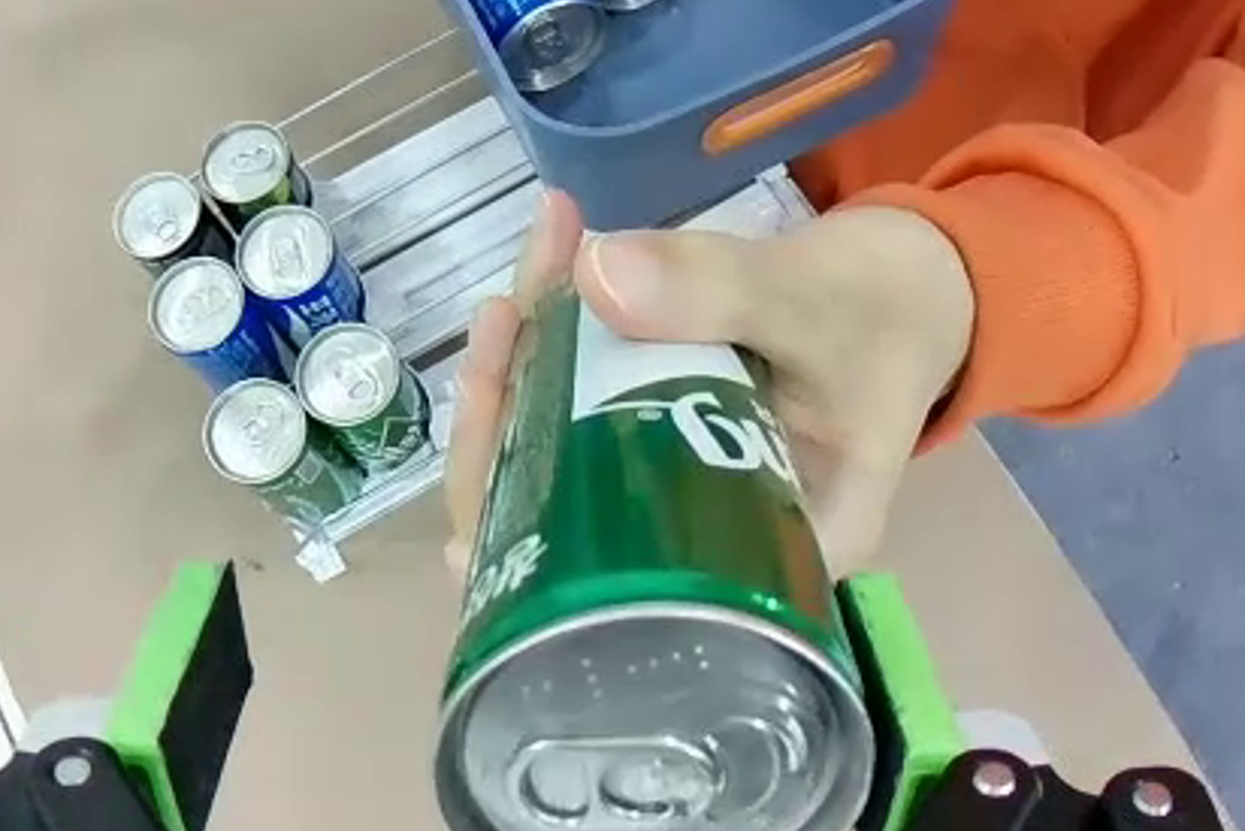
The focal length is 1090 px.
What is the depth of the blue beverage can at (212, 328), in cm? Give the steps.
Real size ≈ 4.7 cm
Opposite edges: (173, 352), (251, 305)
Size in the image = √((251 - 173)² + (352 - 305)²) = 91 px
Depth = focal length × real size / size in the image = 1090 × 4.7 / 91 = 56.3 cm
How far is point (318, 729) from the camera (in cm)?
59.1
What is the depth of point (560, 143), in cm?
37.4
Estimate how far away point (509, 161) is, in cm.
70.5
